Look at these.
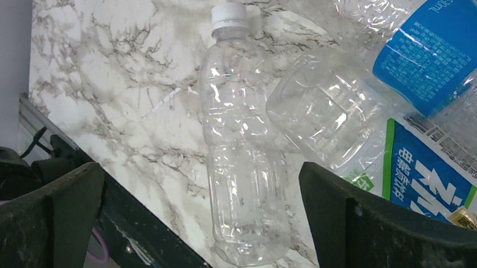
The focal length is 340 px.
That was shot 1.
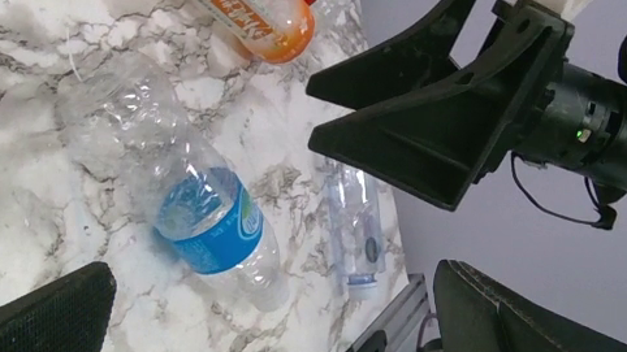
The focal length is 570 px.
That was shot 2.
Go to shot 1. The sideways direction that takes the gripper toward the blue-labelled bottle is right.
